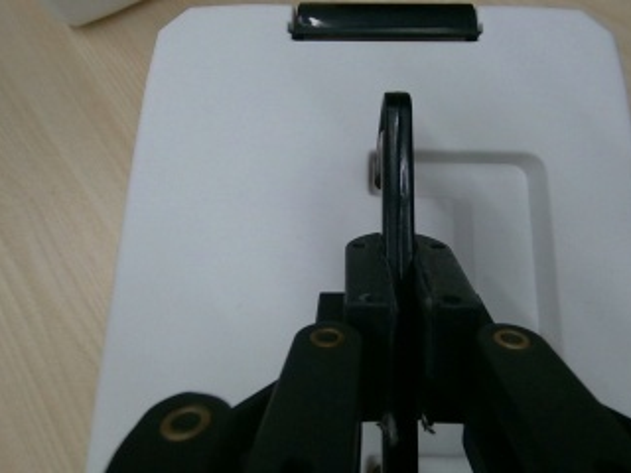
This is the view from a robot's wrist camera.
Is it the point at (192, 48) or the thin black handle near (397, 168) that's farther from the camera?
1) the point at (192, 48)
2) the thin black handle near (397, 168)
Answer:
1
how far away is the thin black handle near (397, 168) from the point at (290, 267)
1) 4.7 centimeters
2) 10.0 centimeters
3) 6.9 centimeters
4) 3.2 centimeters
Answer:
3
is the point at (95, 144) closer than 40 centimeters to the camera
1) Yes
2) No
Answer:
1
